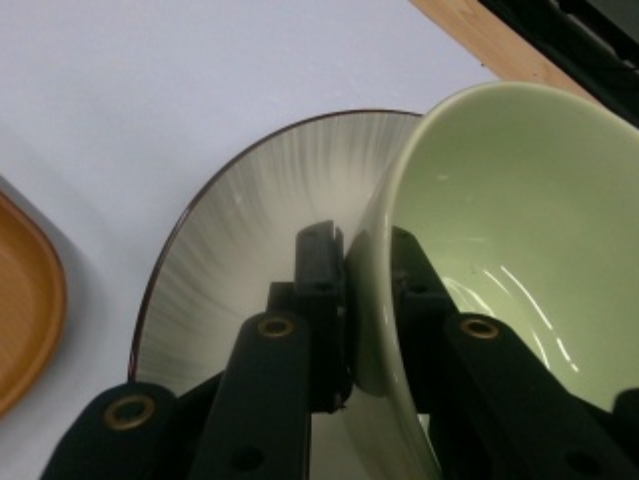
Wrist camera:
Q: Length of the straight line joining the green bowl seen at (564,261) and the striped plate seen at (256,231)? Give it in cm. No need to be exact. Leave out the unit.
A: 12
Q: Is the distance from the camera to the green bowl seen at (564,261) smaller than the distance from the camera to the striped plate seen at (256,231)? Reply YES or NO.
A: NO
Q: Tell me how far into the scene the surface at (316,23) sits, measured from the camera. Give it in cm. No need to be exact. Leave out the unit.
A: 22
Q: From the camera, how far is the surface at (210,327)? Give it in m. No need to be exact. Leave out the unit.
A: 0.12
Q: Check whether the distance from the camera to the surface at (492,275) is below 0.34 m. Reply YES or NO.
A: YES
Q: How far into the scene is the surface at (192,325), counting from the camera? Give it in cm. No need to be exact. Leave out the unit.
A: 12
